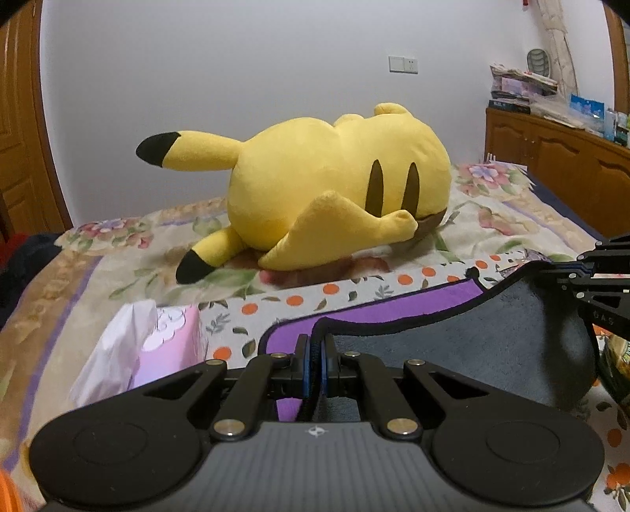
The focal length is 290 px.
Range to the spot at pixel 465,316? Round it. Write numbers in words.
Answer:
twenty-four centimetres
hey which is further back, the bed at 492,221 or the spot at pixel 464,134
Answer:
the spot at pixel 464,134
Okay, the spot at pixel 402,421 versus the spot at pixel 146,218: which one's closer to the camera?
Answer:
the spot at pixel 402,421
